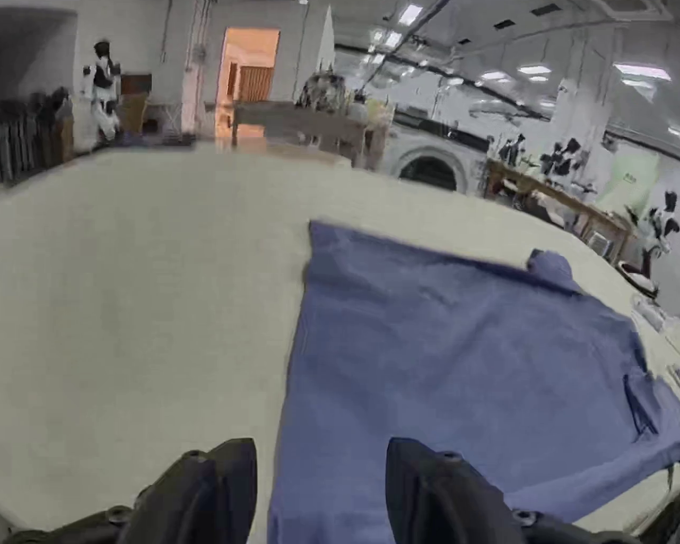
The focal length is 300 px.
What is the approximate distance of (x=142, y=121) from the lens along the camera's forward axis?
144.37 inches

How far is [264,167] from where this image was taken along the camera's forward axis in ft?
2.652

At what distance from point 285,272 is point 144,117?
17.425 ft

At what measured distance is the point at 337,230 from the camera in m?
0.471

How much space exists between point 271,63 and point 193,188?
21.003ft

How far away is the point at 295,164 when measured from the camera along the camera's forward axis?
0.916 metres

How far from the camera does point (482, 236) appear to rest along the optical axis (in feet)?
2.219

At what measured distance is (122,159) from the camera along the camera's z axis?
69.5cm

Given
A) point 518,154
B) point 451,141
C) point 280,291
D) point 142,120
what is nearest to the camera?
point 280,291

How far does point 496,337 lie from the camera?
0.332 metres

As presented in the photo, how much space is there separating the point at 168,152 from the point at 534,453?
110.7 centimetres

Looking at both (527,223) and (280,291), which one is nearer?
(280,291)

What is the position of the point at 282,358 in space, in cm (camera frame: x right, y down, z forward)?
(-4.9, 7.4, 24.8)

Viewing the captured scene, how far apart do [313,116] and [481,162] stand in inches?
37.51

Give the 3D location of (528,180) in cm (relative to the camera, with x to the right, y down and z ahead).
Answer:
(115.1, -58.6, 158.9)

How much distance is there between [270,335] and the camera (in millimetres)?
266

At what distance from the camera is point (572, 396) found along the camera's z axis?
0.892 feet

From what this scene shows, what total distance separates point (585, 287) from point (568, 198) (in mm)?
1441

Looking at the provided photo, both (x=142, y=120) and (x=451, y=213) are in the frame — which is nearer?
(x=451, y=213)

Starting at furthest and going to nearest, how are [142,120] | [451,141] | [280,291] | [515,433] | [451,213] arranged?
[142,120] → [451,141] → [451,213] → [280,291] → [515,433]

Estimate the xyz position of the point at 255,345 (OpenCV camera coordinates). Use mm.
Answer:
(-74, 64, 254)

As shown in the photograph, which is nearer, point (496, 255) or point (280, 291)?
point (280, 291)

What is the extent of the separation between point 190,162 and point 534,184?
1841mm
